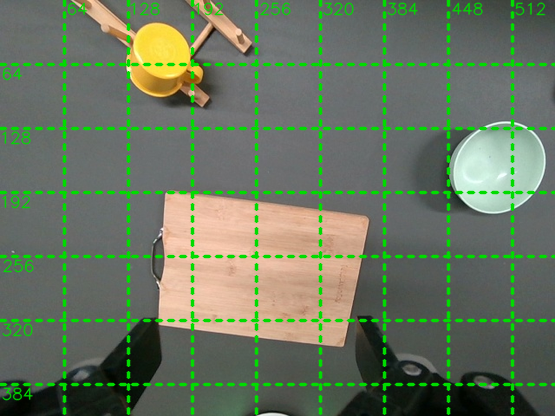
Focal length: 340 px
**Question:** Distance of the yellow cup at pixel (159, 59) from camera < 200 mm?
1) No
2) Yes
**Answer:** 1)

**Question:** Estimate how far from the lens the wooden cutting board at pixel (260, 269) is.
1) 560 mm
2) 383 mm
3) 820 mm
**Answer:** 1)

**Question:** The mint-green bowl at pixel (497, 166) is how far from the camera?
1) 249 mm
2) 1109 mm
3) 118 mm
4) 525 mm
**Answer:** 4)

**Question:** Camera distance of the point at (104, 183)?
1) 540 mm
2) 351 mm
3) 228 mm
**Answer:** 1)

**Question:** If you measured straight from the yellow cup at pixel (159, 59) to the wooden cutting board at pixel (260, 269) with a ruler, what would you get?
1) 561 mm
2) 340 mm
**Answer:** 2)

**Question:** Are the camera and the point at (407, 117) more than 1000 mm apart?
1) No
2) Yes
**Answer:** 1)

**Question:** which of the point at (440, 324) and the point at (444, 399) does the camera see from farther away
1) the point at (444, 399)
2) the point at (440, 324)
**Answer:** 2)

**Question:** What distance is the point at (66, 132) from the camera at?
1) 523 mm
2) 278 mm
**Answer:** 1)

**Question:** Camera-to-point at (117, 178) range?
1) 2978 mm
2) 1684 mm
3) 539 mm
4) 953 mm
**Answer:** 3)

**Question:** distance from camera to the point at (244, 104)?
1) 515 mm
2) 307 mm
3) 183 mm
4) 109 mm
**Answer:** 1)

